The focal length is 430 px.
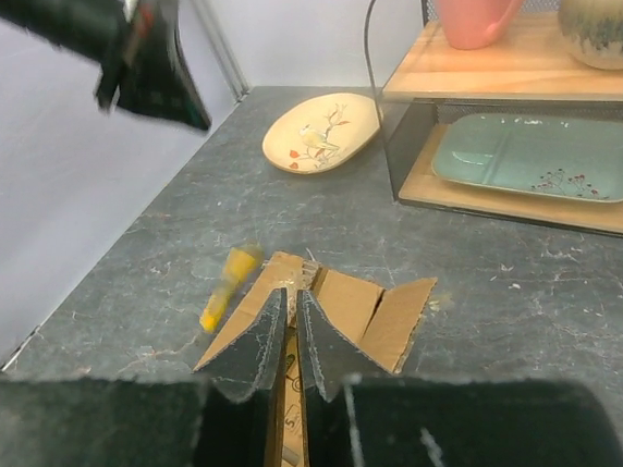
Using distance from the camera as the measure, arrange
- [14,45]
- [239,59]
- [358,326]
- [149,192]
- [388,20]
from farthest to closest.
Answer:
1. [239,59]
2. [149,192]
3. [388,20]
4. [14,45]
5. [358,326]

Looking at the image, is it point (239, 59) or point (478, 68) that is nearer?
point (478, 68)

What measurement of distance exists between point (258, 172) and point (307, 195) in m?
0.121

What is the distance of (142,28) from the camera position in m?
0.309

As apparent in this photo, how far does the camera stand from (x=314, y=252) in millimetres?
565

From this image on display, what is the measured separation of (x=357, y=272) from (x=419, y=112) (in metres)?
0.236

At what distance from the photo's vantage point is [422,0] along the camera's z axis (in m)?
0.521

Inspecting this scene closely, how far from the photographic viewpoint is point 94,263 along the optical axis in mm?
699

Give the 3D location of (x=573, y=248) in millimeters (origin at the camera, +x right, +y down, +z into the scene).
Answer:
(279, 16, 458)

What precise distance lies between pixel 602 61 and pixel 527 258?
0.201 meters

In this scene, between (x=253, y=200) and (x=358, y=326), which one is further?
(x=253, y=200)

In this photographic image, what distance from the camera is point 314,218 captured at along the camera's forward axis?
60.6cm

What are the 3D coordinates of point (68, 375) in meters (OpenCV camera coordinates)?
(-0.326, 0.189, 0.552)

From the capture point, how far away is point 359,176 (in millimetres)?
635

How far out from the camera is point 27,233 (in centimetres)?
66.0

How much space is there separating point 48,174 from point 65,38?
44.0cm

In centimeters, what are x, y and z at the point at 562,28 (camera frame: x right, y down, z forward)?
(21.5, -17.5, 37.1)

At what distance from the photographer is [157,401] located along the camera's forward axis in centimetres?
3.3

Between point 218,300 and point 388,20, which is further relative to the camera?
point 388,20

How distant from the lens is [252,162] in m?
0.743

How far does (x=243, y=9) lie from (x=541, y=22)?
0.565 m

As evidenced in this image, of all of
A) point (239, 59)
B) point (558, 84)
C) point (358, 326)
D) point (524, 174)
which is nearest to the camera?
point (358, 326)

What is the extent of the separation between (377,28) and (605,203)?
465 millimetres
